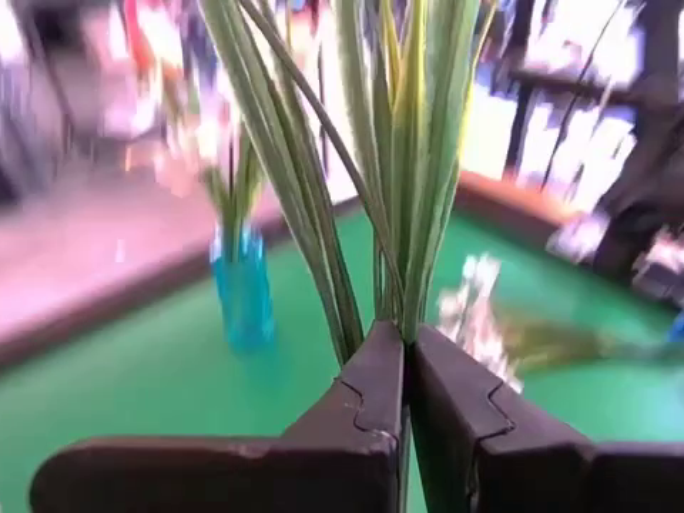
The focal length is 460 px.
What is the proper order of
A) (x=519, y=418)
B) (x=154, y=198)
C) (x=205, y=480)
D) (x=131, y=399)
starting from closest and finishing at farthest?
1. (x=205, y=480)
2. (x=519, y=418)
3. (x=131, y=399)
4. (x=154, y=198)

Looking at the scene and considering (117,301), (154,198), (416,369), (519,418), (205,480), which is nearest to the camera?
(205,480)

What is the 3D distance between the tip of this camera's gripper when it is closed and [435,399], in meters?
0.038

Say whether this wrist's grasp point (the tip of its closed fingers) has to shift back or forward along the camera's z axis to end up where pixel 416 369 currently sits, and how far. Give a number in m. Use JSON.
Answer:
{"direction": "back", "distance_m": 0.026}

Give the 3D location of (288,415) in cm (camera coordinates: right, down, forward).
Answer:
(-4.9, 14.4, 41.7)

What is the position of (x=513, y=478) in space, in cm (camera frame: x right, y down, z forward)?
(1.7, 2.2, 4.5)

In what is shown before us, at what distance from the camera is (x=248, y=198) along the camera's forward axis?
1.392 feet

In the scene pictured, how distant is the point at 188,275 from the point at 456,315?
1.073 feet

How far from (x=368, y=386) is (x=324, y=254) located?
47 mm

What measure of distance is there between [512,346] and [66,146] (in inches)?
130.82

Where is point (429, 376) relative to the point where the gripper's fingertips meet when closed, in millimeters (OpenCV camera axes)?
(3, 0, -34)

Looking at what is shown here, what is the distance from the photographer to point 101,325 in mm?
509

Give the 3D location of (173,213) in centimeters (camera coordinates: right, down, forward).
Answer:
(-86.1, -22.1, 235.7)

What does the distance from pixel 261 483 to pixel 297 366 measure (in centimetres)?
43.6

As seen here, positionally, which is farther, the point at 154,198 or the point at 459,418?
the point at 154,198

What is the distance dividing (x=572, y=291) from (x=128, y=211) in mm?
2303

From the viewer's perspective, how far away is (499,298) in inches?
21.11

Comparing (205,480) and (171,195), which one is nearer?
(205,480)

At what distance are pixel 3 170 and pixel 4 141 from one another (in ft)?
0.710

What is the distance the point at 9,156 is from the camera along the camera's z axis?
2719 mm

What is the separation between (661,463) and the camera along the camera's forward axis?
3.4 centimetres

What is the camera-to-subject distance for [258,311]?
480 millimetres

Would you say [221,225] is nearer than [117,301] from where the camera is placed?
Yes

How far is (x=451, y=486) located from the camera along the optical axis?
64mm

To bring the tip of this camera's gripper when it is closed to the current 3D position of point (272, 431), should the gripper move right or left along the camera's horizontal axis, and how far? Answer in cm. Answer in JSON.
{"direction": "left", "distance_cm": 7.2}

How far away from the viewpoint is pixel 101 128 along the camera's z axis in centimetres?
310.5

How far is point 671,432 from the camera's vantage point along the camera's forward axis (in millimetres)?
396
